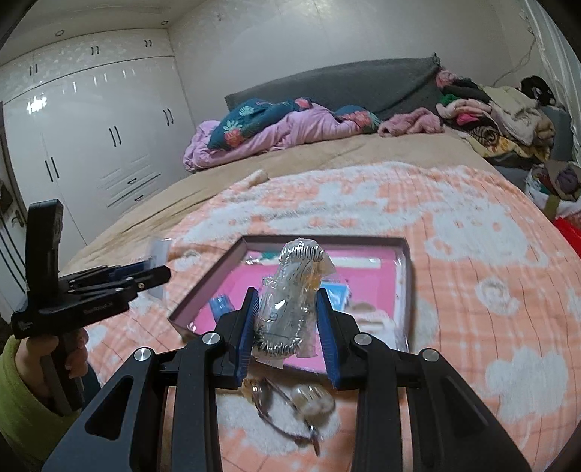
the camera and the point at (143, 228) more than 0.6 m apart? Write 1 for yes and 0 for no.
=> 1
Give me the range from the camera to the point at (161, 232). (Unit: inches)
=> 28.3 in
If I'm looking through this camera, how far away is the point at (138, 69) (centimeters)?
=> 171.6 cm
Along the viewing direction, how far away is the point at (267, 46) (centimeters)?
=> 179.1 cm
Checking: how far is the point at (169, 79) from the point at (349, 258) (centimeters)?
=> 318.8 cm
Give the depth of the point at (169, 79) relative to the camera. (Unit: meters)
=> 2.154 m
